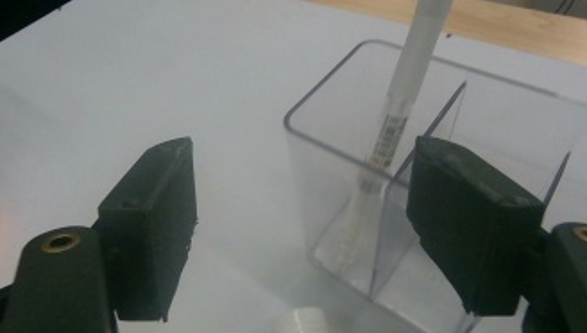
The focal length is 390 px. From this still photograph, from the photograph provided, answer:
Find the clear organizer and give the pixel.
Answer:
(396, 255)

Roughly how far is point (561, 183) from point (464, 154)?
93 mm

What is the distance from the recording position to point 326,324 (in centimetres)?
17.2

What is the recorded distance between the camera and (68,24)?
410 mm

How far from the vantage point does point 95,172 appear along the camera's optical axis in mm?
267

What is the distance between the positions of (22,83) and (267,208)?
0.914 ft

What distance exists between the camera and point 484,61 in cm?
30.9

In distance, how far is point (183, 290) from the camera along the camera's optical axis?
0.207 metres

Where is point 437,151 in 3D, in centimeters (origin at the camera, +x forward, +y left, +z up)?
(9.5, -3.4, 0.4)

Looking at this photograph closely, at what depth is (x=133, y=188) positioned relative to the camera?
7.6cm

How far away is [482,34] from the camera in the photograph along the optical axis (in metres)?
0.363

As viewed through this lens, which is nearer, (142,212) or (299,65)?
(142,212)

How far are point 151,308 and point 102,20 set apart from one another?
1.373ft

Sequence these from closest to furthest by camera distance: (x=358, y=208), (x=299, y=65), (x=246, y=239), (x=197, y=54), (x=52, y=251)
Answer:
(x=52, y=251) < (x=358, y=208) < (x=246, y=239) < (x=299, y=65) < (x=197, y=54)

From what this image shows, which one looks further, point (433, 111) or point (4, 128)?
point (4, 128)

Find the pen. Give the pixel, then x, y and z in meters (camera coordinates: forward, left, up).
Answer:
(401,99), at (0.151, -0.041, 0.026)

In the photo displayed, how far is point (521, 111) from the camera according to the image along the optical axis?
14.5 centimetres

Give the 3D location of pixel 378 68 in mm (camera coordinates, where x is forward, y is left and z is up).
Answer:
(168, -36, 42)

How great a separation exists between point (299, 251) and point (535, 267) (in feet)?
0.500
